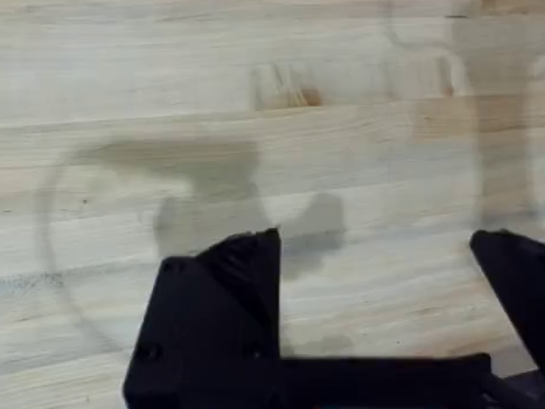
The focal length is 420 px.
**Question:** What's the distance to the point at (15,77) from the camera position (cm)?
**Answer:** 39.7 cm

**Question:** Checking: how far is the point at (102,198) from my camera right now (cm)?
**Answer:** 41.9 cm

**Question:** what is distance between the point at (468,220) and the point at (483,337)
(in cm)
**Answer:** 15.0 cm

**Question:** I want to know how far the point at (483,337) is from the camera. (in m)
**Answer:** 0.525 m

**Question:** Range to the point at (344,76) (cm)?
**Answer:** 46.5 cm

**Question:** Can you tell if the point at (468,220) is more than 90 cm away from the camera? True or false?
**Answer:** false

